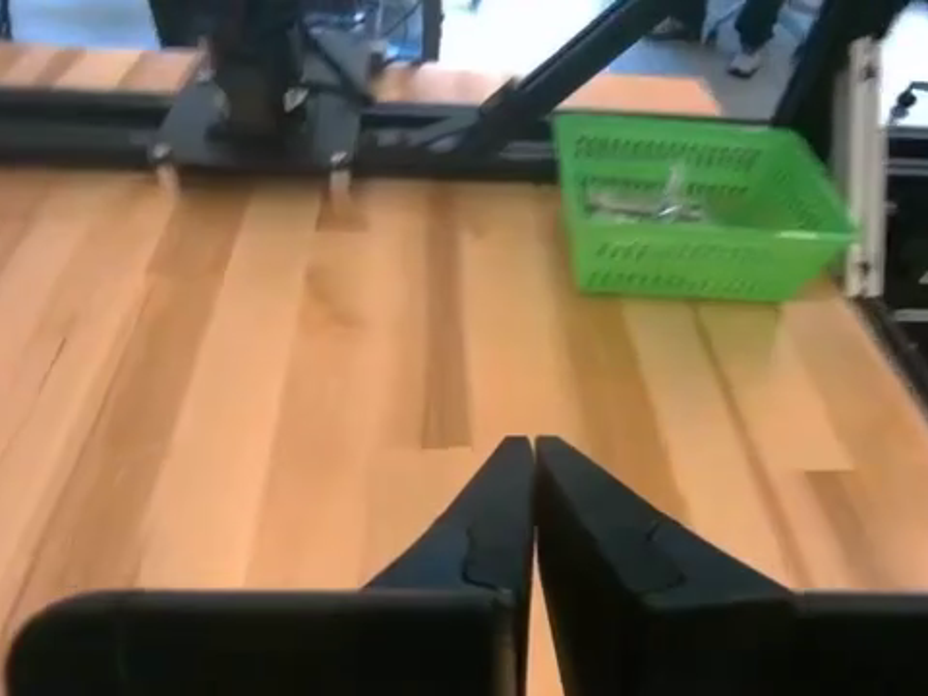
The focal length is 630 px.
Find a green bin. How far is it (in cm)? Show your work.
Pixel: (747, 254)
Edges: (564, 201), (848, 218)
Span in the image = √((848 - 564)² + (218 - 201)²) = 285 px
Real span ≈ 15.2 cm
Distance from the camera = focal length · real span / span in the image = 630 · 15.2 / 285 = 33.6 cm
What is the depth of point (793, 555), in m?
0.258
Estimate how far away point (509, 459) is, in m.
0.094
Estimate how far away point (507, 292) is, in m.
0.358
